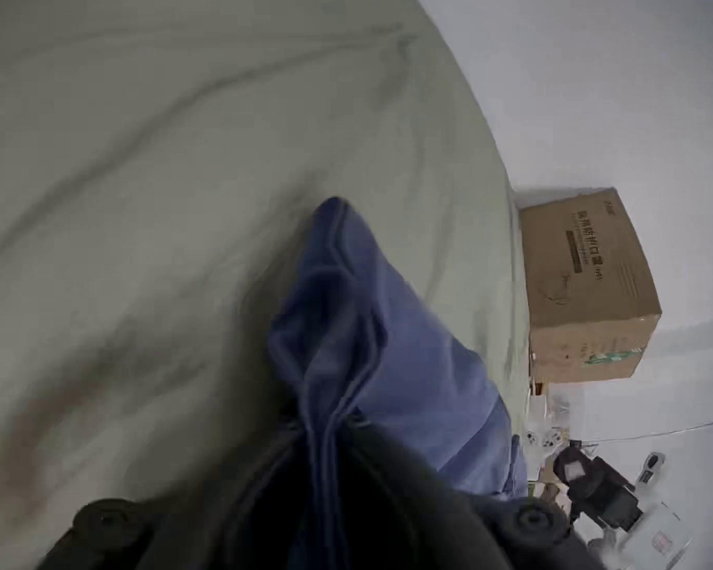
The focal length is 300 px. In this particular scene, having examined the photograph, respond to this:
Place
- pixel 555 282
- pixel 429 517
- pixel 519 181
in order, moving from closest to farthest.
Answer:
pixel 429 517, pixel 555 282, pixel 519 181

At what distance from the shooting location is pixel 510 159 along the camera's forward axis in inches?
40.14

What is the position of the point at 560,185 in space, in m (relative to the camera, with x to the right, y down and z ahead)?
(0.874, -0.413, 1.028)

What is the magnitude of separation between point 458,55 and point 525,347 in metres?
0.923

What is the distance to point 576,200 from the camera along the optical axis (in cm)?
103.0

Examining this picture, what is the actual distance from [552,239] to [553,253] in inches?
2.84

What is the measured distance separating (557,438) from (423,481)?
1.097 m

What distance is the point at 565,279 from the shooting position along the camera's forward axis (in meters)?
0.892

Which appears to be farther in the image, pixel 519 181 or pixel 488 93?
pixel 519 181

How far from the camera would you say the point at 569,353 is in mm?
908

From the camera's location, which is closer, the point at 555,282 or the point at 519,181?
the point at 555,282

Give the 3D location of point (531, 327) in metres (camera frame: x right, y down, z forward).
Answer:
(0.585, 0.141, 0.877)

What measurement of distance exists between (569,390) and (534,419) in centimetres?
63.9

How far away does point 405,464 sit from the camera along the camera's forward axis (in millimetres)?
66

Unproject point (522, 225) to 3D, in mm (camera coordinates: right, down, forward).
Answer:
(720, -253, 1144)

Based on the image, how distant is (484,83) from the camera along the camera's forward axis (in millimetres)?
806

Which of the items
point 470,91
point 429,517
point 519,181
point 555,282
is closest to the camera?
point 429,517

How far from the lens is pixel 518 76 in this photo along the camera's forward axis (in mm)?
742

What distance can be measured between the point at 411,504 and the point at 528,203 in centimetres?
140.1

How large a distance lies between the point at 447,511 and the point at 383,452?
2.5 cm

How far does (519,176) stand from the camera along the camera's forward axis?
3.503 ft

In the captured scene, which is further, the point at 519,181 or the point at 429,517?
the point at 519,181

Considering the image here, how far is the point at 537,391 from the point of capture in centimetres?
117.5
